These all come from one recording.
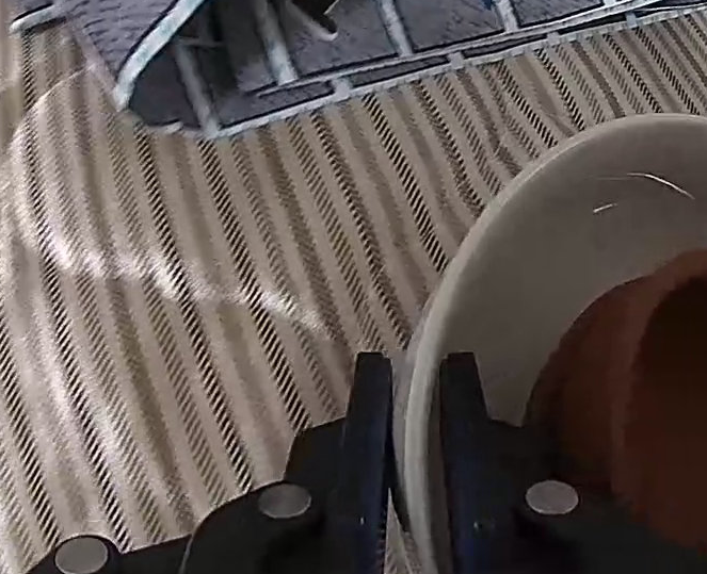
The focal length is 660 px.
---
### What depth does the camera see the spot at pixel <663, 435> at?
About 11.7 cm.

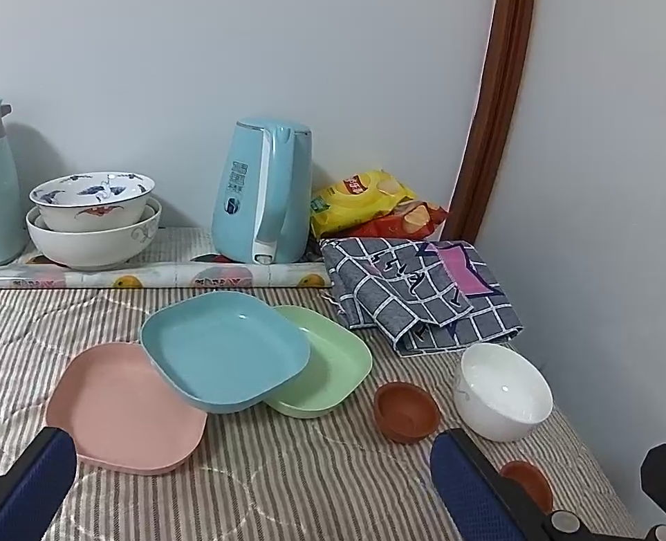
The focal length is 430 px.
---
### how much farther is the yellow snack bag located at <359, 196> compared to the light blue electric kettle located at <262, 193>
About 13.7 cm.

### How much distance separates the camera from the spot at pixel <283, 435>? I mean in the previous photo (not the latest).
About 14.7 cm.

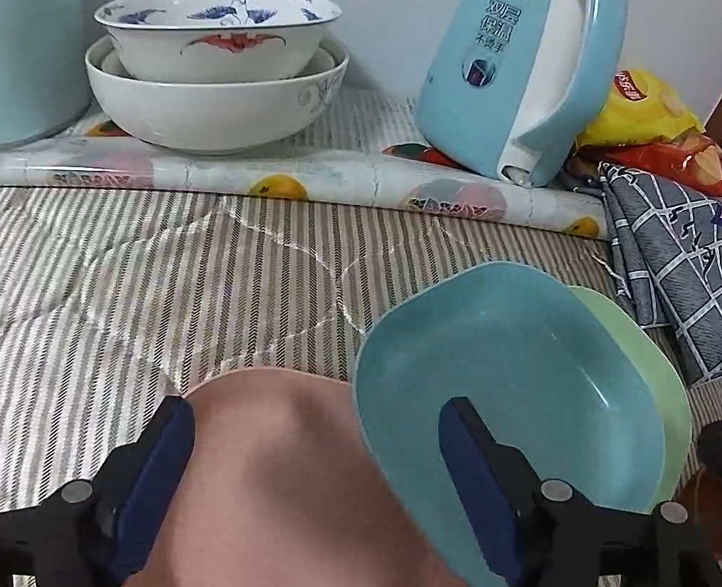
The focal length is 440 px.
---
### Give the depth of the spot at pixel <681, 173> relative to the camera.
About 34.9 cm.

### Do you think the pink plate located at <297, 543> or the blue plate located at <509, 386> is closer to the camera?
The pink plate.

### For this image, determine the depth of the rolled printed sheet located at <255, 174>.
About 26.7 cm.

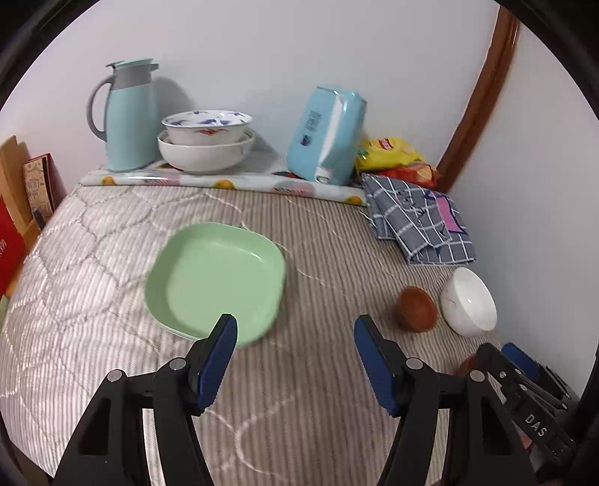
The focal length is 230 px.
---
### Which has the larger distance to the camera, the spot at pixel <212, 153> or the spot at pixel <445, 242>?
The spot at pixel <445, 242>.

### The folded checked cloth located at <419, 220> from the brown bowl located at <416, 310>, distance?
About 20.7 cm.

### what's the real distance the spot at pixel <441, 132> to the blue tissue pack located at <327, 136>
About 43.4 cm.

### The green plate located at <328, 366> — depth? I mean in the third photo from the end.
About 46.6 cm.

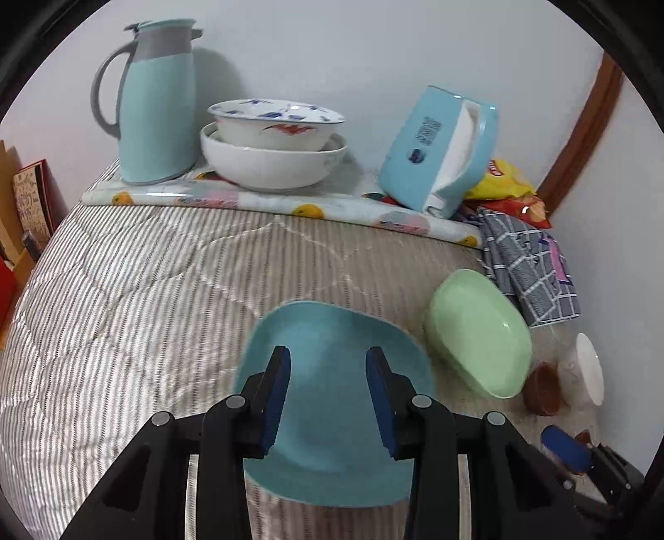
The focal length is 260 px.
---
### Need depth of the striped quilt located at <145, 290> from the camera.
About 19.3 cm.

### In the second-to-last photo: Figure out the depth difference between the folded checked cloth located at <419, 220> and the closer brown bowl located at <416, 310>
About 11.6 cm.

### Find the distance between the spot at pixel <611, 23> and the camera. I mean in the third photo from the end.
About 20.3 cm.

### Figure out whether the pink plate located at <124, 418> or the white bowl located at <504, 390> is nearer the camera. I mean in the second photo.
The pink plate.

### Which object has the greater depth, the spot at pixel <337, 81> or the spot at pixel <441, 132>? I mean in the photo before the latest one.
The spot at pixel <441, 132>.

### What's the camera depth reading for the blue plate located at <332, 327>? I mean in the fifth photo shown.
About 20.1 cm.

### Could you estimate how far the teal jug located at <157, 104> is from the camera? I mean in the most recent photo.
About 19.5 cm.

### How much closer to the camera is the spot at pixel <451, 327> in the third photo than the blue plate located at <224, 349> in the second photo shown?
20.2 cm.

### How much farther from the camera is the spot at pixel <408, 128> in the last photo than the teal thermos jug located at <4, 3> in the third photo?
13.4 cm.

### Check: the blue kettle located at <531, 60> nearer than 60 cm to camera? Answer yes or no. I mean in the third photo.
Yes.

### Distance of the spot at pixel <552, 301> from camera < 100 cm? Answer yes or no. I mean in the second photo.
Yes.

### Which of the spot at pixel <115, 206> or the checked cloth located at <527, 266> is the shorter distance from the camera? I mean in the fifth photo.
The spot at pixel <115, 206>.

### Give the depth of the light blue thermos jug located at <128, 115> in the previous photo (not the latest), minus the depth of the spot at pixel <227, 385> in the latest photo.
11.1 cm.

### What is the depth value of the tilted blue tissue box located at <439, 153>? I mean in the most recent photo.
About 28.8 cm.

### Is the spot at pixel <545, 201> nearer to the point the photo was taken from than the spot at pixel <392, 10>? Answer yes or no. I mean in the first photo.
Yes.

